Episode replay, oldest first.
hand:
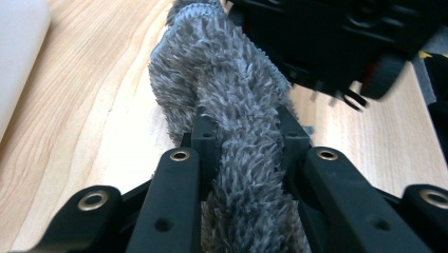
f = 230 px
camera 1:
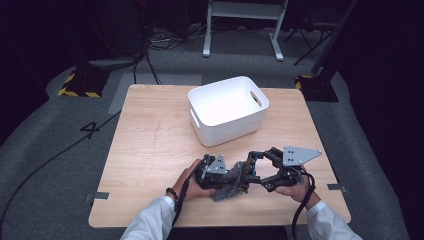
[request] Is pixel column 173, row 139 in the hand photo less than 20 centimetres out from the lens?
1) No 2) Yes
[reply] 2) Yes
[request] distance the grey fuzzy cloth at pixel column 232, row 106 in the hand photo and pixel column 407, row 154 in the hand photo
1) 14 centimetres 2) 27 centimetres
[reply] 1) 14 centimetres
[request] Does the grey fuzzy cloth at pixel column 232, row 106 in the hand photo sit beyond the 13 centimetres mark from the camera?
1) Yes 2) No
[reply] 2) No
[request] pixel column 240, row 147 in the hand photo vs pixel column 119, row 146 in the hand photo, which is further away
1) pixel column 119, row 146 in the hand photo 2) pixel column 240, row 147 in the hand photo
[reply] 1) pixel column 119, row 146 in the hand photo
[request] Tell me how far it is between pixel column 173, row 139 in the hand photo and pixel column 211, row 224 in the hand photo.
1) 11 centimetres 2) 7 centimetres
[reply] 2) 7 centimetres
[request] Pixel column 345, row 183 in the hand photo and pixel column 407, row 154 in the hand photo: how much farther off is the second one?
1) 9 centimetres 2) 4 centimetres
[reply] 1) 9 centimetres
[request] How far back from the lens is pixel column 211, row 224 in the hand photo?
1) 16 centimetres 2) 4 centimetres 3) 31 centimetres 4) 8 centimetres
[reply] 4) 8 centimetres
